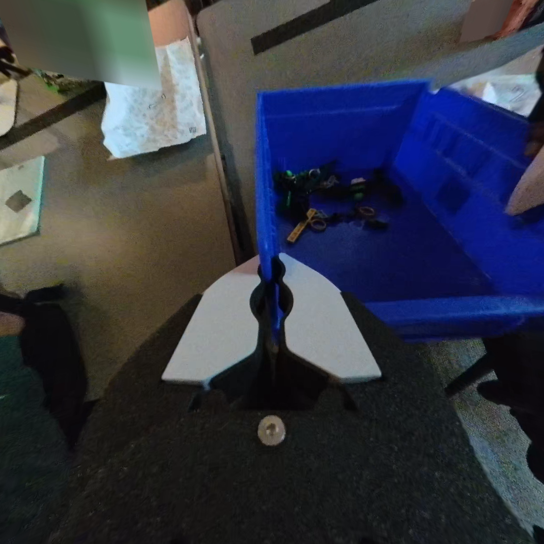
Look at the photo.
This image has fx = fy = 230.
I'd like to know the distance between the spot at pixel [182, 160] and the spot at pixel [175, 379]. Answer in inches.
16.2

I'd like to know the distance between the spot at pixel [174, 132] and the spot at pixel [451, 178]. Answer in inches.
15.6

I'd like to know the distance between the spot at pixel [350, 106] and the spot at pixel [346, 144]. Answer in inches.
1.6

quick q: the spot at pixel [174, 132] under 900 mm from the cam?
yes

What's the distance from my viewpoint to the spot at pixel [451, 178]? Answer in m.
0.230

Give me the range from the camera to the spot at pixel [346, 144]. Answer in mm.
297

